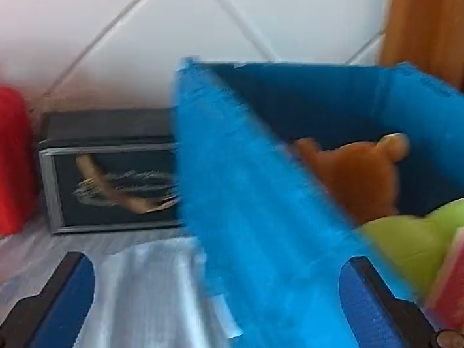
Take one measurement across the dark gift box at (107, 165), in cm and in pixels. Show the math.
Real span ≈ 19.6 cm
Edge pixels: (104, 110), (111, 230)
Apparent span = √((111 - 104)² + (230 - 110)²) = 120 px
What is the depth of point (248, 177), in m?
0.329
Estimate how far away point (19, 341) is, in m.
0.070
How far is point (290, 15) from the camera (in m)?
0.772
